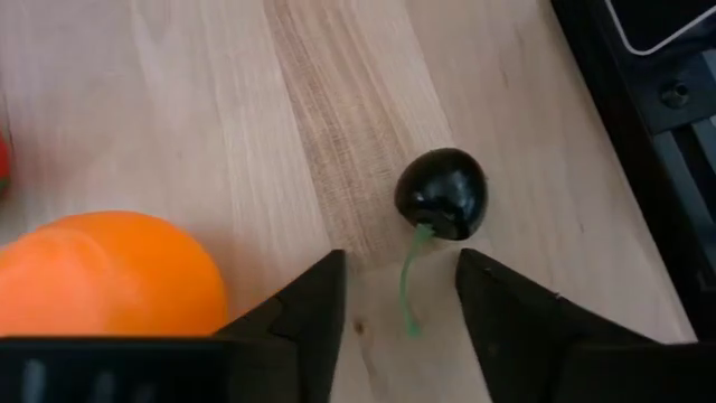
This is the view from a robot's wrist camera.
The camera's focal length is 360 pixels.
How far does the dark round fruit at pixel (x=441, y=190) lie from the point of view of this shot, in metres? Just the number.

0.084

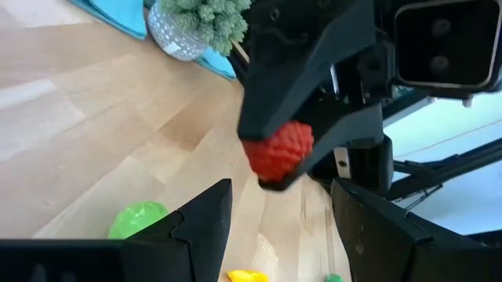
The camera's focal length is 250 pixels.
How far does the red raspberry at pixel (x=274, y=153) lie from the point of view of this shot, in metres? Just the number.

0.096

